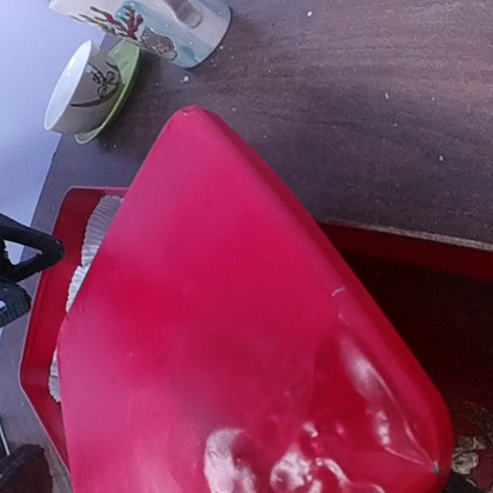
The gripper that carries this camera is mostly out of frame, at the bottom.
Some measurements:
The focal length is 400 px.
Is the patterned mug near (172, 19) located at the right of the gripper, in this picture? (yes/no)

No

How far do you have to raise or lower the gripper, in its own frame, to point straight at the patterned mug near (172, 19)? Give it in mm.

150 millimeters up

